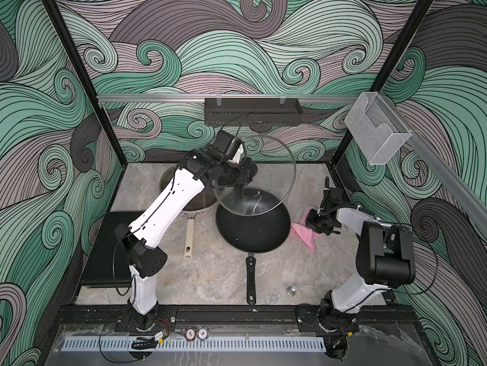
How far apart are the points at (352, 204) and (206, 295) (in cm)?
58.7
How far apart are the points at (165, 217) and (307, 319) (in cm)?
62.5
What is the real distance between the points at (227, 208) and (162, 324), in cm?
43.8
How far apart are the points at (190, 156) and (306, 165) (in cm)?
90.5
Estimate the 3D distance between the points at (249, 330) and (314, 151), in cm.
93.5
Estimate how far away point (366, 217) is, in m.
0.569
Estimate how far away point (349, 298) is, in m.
0.578
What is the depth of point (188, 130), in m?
1.132
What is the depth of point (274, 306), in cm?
79.3
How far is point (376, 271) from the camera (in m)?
0.470
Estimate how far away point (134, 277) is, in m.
0.544
